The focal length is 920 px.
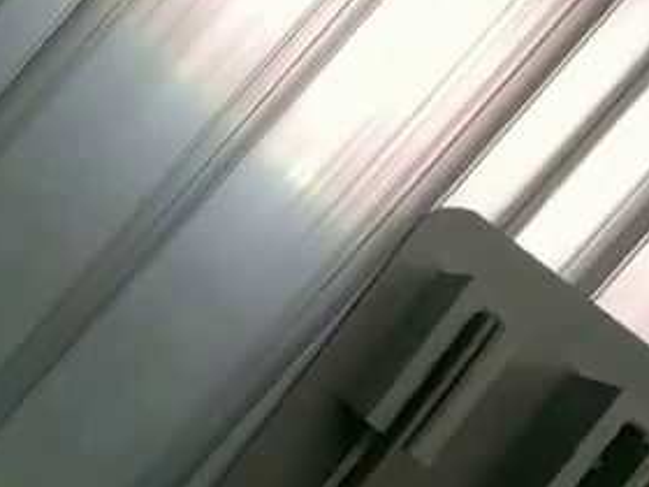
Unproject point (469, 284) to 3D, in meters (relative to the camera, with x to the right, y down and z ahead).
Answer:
(0.027, 0.008, 0.181)

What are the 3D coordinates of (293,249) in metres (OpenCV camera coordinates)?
(-0.007, 0.001, 0.204)

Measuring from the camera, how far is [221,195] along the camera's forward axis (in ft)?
0.660

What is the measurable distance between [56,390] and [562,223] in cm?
11.8

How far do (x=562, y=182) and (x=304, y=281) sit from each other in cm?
6.1

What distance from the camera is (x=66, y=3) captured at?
0.196 meters

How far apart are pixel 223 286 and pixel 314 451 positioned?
4.1 centimetres

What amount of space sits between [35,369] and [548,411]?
0.362 feet

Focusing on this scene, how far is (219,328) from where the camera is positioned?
0.201 metres

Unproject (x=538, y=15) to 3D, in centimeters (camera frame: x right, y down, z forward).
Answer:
(4.6, -5.0, 21.4)

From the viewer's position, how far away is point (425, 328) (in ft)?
0.604

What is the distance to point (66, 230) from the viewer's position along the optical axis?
0.196 meters

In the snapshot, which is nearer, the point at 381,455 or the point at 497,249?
the point at 381,455

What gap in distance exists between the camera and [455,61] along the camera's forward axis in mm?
210

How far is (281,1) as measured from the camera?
20.4cm

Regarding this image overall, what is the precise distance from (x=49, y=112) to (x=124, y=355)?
56 millimetres

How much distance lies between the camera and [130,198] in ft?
0.650

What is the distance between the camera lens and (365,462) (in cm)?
18.3

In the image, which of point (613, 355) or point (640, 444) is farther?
point (613, 355)

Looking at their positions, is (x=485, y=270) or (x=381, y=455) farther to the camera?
(x=485, y=270)
